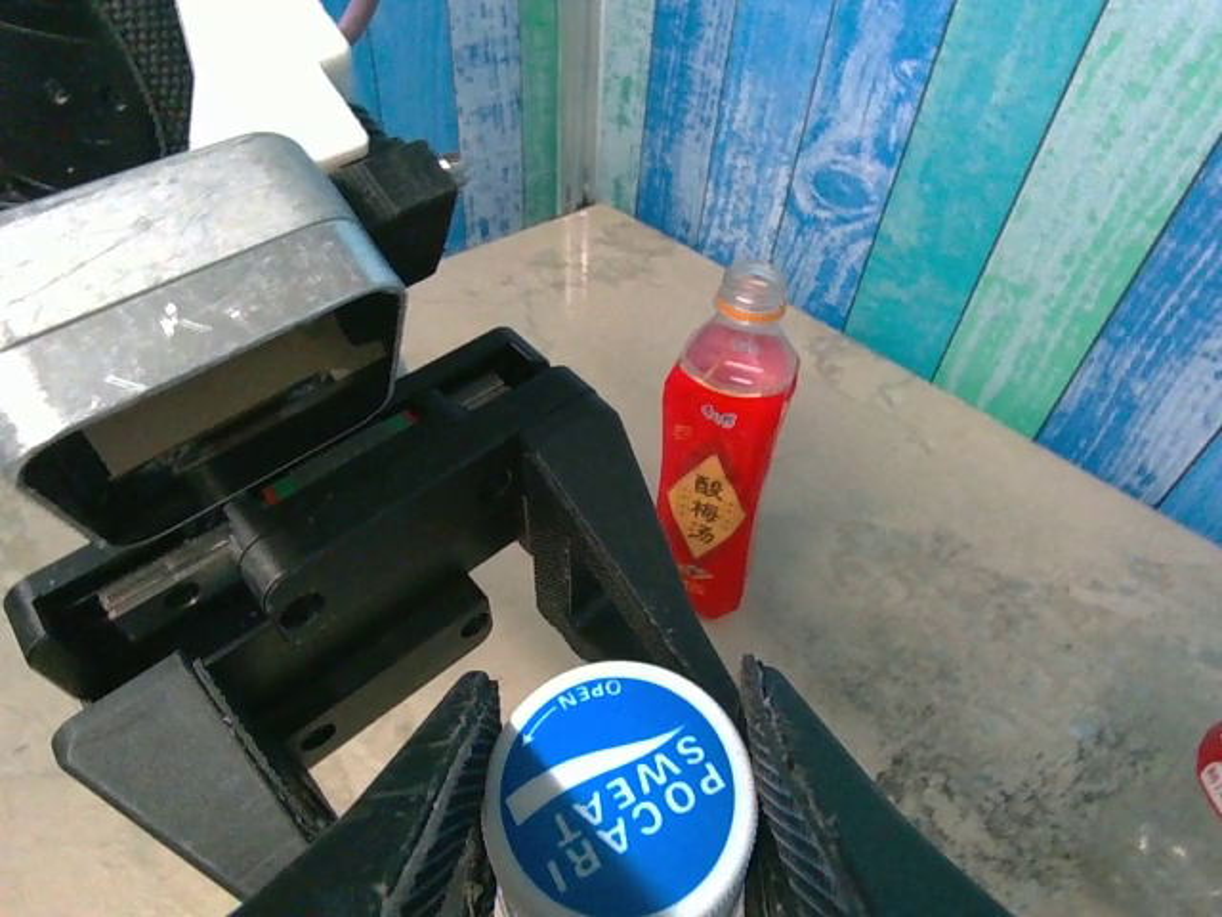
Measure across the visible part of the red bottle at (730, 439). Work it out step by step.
Real size ≈ 5.3 cm
Opposite edges: (663, 422), (772, 450)
Apparent size = √((772 − 663)² + (450 − 422)²) = 113 px
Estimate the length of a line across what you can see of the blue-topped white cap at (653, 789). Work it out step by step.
Real size ≈ 2.9 cm
Opposite edges: (485, 789), (753, 789)
Apparent size = 753 − 485 = 268 px
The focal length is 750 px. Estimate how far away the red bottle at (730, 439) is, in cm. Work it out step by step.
Distance from the camera = focal length × real size ÷ apparent size = 750 × 5.3 ÷ 113 = 35.2 cm
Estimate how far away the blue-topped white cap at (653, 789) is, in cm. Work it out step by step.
Distance from the camera = focal length × real size ÷ apparent size = 750 × 2.9 ÷ 268 = 8.1 cm
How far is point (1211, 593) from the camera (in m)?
0.482
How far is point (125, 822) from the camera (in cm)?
35.2
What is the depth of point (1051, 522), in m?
0.520
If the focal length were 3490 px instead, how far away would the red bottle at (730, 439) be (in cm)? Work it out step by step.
Distance from the camera = focal length × real size ÷ apparent size = 3490 × 5.3 ÷ 113 = 163.7 cm
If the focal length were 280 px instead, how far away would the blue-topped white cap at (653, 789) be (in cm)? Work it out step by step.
Distance from the camera = focal length × real size ÷ apparent size = 280 × 2.9 ÷ 268 = 3.0 cm
